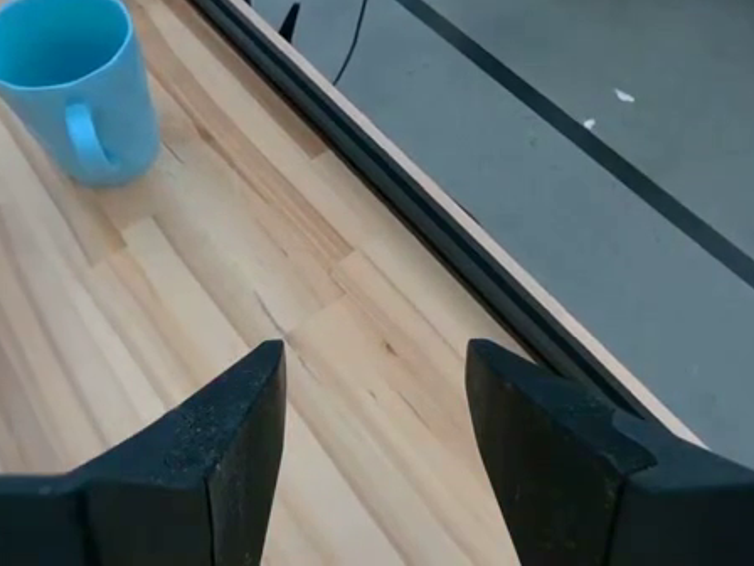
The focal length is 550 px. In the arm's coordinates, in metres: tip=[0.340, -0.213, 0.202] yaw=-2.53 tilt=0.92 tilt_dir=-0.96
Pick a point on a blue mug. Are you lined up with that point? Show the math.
Blue mug: at (59, 61)
Spot straight below the gripper: (351, 510)
Error right in the picture: about -0.195 m
Error up in the picture: about 0.262 m
Picture right, in the arm's axes = (cos(yaw), sin(yaw)) = (cos(-2.53), sin(-2.53)) = (-0.819, -0.574)
Picture up, in the arm's axes = (-sin(yaw), cos(yaw)) = (0.574, -0.819)
Move = error right * picture right + error up * picture up = -0.195 * (-0.819, -0.574) + 0.262 * (0.574, -0.819) = (0.310, -0.103) m
Target = tip + move = (0.340, -0.213) + (0.310, -0.103) = (0.650, -0.316) m
Distance to move = sqrt(0.310^2 + (-0.103)^2) = 0.327 m
Lined up (within 0.02 m)? 0.327 >= 0.02, so no
